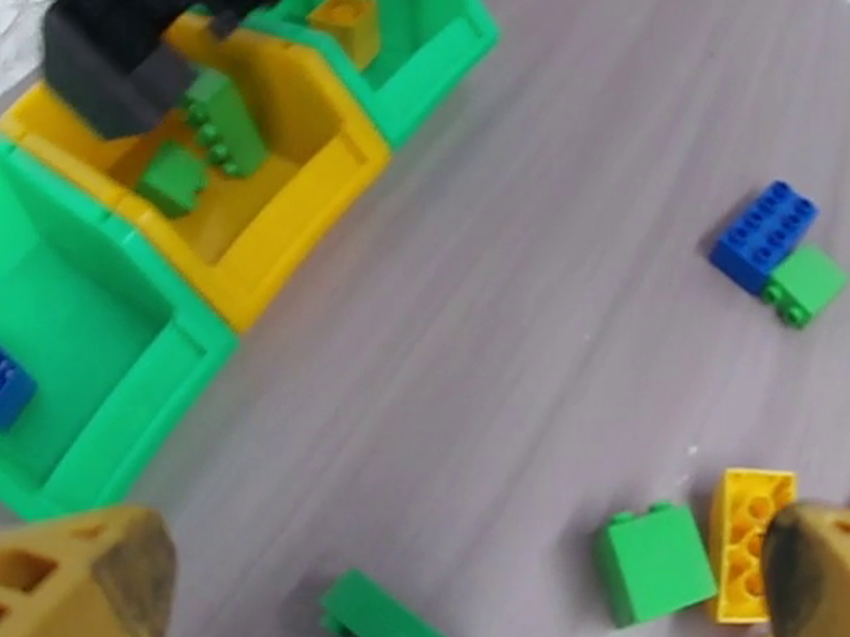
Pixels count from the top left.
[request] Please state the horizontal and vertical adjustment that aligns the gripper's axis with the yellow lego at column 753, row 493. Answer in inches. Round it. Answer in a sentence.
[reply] Move 5 inches right and 5 inches down.
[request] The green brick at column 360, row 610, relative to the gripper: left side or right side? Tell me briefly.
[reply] Left.
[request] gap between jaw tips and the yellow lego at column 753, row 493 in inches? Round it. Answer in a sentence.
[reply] It's 8 inches.
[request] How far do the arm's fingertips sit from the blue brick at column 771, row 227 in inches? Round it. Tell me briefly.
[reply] About 11 inches straight-line.
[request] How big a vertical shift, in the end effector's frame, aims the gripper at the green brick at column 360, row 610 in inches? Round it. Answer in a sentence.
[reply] Jog 5 inches down.
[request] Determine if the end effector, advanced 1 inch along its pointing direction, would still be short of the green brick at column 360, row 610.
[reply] Yes
